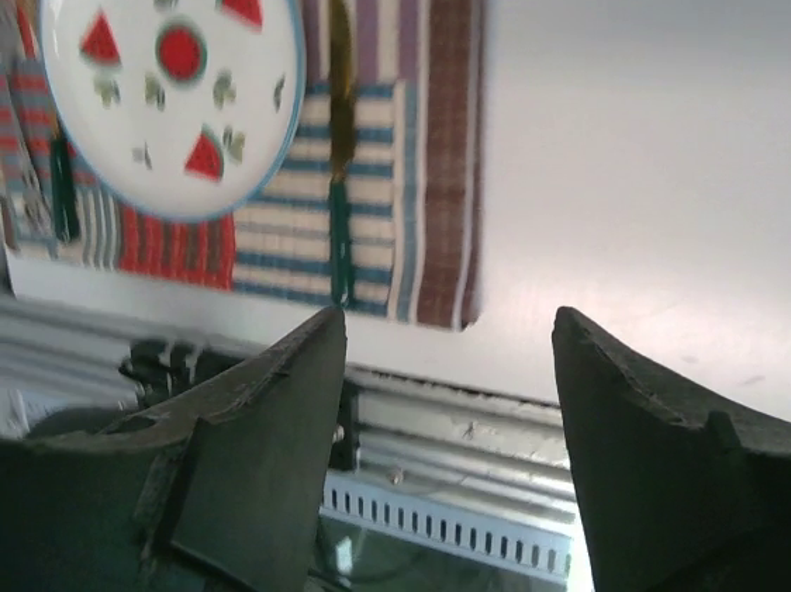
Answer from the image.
How far forward, along the gripper's axis, is the silver fork from the tips of the jaws, in centimetres? Return JSON.
=> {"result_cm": 22.4}
Which way must you shift to be aligned with the silver fork: left or right? Return JSON.
=> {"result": "left"}
